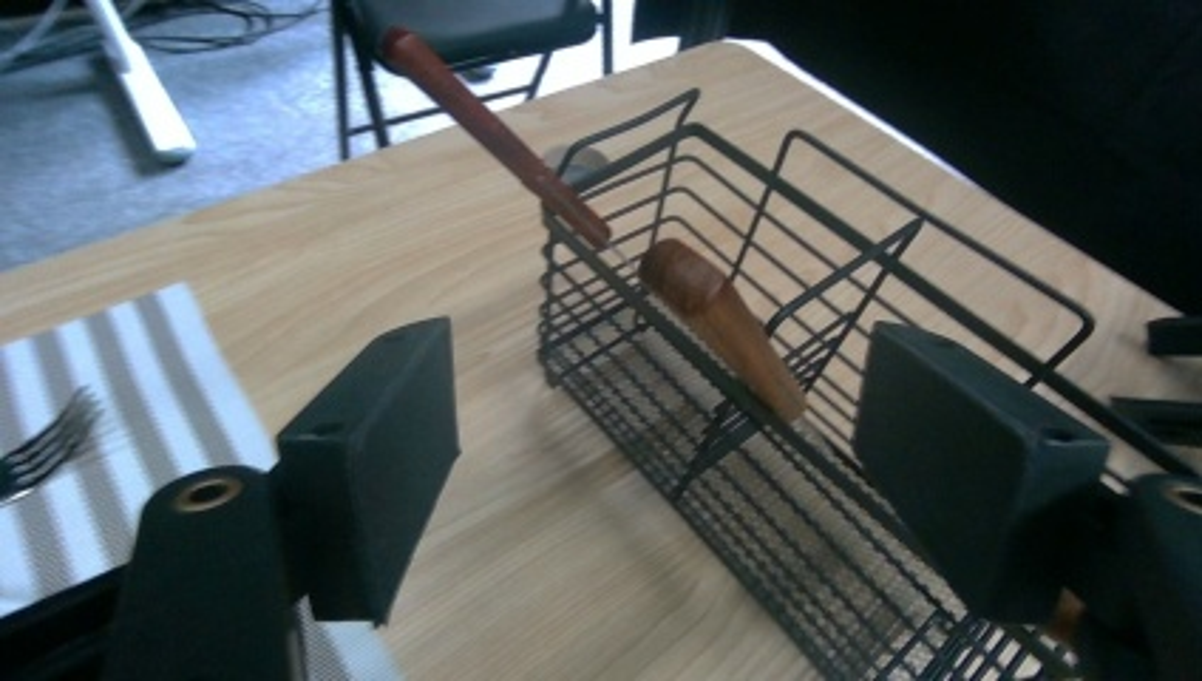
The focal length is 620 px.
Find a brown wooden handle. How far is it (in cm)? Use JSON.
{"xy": [412, 58], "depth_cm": 16.3}
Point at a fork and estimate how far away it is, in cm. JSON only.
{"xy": [46, 449], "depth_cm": 26.8}
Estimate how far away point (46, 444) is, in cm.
26.8
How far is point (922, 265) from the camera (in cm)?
40.4
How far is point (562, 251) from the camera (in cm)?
38.0
